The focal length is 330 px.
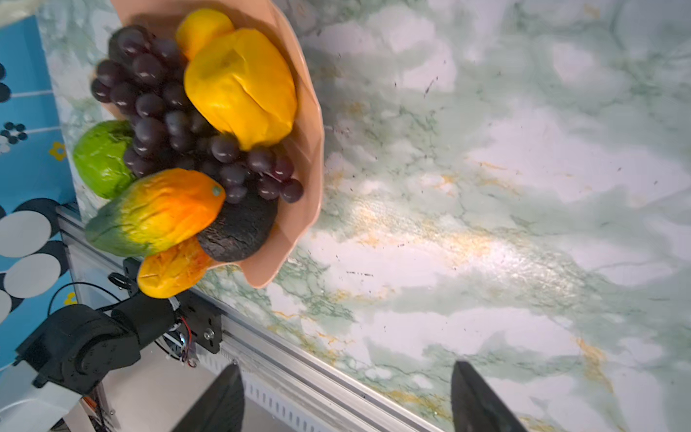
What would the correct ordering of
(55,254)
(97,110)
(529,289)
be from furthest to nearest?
(55,254) → (97,110) → (529,289)

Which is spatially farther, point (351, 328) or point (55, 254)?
point (55, 254)

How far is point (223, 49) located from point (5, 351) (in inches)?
28.61

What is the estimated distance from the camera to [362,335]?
0.325 metres

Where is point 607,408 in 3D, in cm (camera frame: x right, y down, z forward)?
(18.3, 12.5, 23.6)

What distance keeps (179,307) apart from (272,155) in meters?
0.326

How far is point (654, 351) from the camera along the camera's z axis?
0.210 m

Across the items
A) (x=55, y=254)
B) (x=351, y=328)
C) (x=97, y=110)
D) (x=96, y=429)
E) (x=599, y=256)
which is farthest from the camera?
(x=96, y=429)

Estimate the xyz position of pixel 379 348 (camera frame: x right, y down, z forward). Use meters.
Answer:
(0.033, 0.118, 0.320)

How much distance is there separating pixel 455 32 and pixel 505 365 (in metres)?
0.234

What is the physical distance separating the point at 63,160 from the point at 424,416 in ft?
2.259

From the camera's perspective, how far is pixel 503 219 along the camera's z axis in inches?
8.90

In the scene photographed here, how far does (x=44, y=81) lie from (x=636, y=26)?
0.744 meters

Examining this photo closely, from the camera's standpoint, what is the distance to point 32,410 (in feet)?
1.090

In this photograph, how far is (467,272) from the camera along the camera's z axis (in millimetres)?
252

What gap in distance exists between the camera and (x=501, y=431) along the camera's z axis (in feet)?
0.230

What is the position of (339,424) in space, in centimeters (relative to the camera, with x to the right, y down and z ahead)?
(-0.6, 22.1, 38.4)

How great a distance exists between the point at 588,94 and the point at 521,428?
0.184m

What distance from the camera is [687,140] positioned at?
0.168m

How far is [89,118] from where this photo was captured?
1.456 ft

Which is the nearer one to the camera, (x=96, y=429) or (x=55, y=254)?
(x=55, y=254)

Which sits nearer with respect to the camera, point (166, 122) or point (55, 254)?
point (166, 122)

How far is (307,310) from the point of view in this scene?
35.2 centimetres
